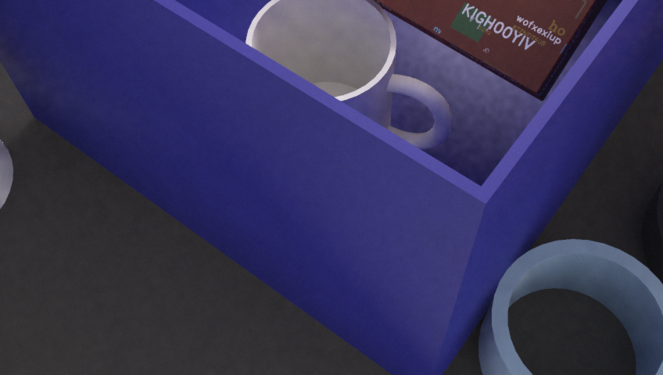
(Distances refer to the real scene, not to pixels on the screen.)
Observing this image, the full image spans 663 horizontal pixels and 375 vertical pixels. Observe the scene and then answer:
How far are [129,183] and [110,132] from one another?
0.212 feet

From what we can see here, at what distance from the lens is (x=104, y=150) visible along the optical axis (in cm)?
46.9

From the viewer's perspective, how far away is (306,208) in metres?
0.331

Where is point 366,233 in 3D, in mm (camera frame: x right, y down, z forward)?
(13, 18, 310)

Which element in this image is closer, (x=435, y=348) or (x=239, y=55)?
(x=239, y=55)

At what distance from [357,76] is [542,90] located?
12.9 cm

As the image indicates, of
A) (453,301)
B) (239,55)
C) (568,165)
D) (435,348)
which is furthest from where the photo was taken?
(568,165)

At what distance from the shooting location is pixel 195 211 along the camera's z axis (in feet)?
1.451

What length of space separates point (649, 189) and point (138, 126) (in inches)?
11.76

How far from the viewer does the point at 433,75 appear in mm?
525

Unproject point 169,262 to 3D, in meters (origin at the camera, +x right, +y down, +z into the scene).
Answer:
(-0.093, 0.043, 0.469)

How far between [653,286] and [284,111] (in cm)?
23.1

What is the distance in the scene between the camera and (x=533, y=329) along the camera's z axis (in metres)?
0.445

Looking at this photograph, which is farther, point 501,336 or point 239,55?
point 501,336

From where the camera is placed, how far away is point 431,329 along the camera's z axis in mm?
343

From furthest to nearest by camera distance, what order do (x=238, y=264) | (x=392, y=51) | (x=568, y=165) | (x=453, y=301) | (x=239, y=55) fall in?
(x=238, y=264)
(x=392, y=51)
(x=568, y=165)
(x=453, y=301)
(x=239, y=55)

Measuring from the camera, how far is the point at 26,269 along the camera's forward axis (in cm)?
46.9

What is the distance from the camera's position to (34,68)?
43.3 centimetres

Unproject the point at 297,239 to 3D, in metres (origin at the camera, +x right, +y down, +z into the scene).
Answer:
(-0.015, 0.023, 0.367)

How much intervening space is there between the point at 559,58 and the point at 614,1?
0.185 metres

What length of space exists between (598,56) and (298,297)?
8.94 inches

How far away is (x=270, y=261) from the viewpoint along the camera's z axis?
42.1 centimetres
